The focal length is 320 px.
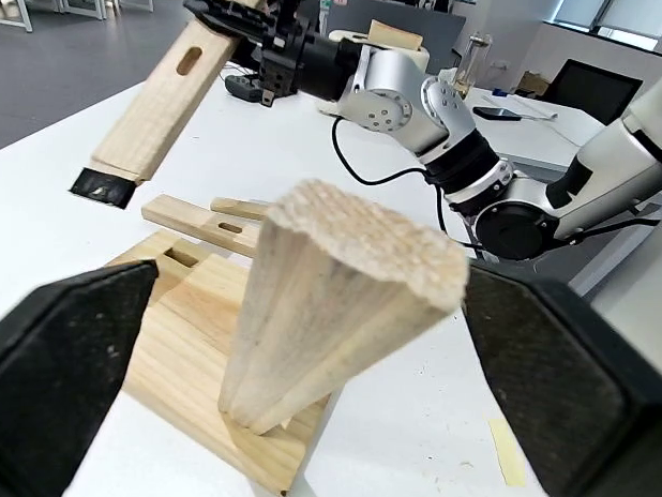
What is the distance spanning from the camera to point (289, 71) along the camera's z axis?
0.27m

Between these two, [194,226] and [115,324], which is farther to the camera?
[194,226]

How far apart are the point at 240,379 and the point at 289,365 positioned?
0.05 meters

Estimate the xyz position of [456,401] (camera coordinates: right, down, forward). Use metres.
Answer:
(0.106, 0.128, 0.270)

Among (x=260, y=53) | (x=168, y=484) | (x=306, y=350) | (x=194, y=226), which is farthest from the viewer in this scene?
(x=194, y=226)

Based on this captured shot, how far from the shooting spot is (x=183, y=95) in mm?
247

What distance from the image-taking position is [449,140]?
0.32m

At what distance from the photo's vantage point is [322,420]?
240mm

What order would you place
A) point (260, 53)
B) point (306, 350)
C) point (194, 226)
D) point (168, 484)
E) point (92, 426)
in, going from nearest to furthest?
point (92, 426) → point (306, 350) → point (168, 484) → point (260, 53) → point (194, 226)

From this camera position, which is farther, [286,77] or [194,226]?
[194,226]

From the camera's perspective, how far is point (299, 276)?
83 mm

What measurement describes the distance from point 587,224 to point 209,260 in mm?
378

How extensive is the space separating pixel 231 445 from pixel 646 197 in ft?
1.30

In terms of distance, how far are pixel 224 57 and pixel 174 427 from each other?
279 millimetres

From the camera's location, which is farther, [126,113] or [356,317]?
[126,113]

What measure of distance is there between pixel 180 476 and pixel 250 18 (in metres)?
0.33

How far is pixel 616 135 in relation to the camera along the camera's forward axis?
0.29 m

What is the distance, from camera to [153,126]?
237 millimetres

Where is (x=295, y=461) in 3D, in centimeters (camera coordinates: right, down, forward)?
(-2.3, 13.7, 20.3)

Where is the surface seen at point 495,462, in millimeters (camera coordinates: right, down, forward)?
(122, 159, 237)

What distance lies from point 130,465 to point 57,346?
196 mm

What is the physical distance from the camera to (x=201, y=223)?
1.233 feet

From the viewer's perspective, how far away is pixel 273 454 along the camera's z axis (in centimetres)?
20.4
